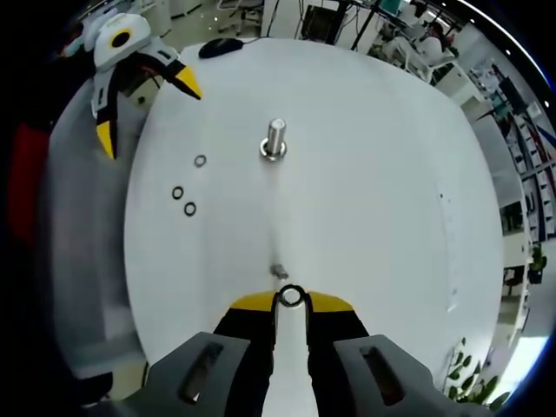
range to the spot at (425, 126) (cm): 33.6
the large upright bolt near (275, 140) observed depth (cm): 20.7
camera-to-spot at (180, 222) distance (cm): 21.4
